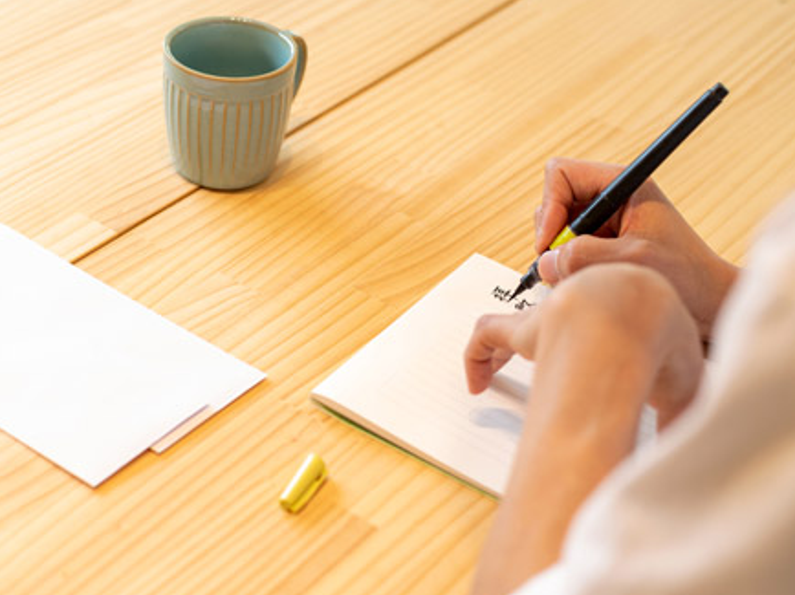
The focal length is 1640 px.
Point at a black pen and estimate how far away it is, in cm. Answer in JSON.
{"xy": [629, 180], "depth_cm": 79.1}
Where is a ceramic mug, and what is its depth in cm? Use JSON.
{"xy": [229, 97], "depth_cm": 84.5}
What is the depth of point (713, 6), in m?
1.101
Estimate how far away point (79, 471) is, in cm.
72.0
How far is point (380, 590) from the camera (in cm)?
68.6
